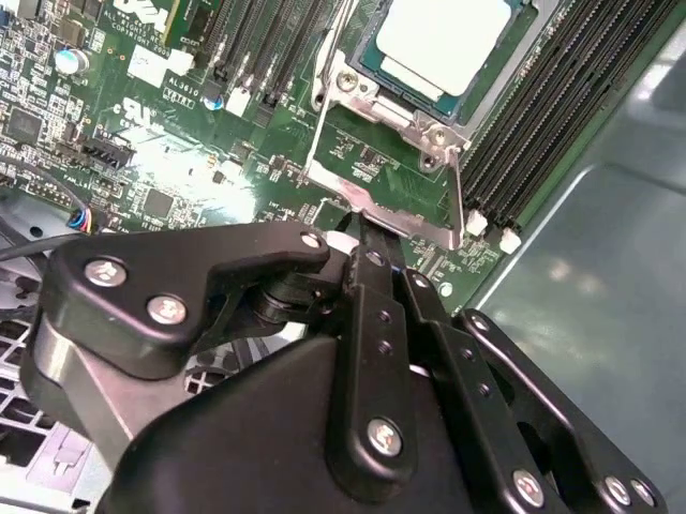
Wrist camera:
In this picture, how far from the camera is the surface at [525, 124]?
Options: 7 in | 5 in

7 in

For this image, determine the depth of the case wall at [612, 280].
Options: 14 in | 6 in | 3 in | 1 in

6 in

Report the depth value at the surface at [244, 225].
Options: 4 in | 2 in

4 in

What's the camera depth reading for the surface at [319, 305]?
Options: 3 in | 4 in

4 in

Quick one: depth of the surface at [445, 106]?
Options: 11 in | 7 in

7 in

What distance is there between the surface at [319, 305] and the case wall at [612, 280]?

5 in

